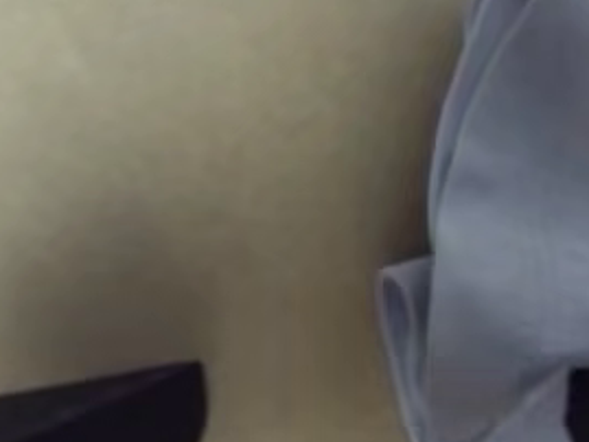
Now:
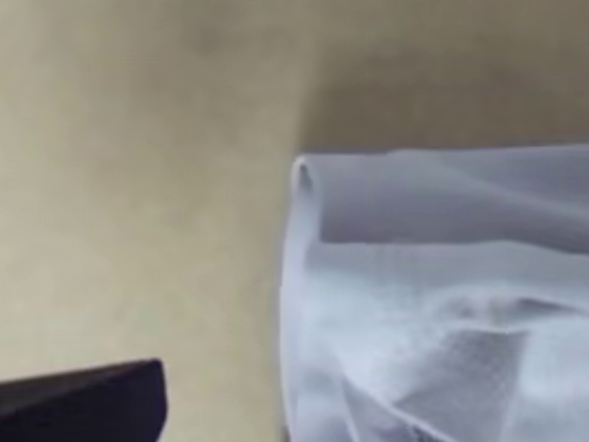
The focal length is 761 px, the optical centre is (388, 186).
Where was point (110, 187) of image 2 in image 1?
out of view
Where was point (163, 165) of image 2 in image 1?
out of view
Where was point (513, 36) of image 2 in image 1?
out of view
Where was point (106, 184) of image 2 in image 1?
out of view
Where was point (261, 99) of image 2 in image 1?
out of view
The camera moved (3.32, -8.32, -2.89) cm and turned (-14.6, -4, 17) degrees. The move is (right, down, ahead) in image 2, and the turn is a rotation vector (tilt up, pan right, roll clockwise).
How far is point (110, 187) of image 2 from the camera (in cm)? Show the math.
Match in image 1: out of view, so can't triangulate
Depth ≈ 16.6 cm
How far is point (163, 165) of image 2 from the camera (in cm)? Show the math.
Match in image 1: out of view, so can't triangulate
Depth ≈ 17.0 cm
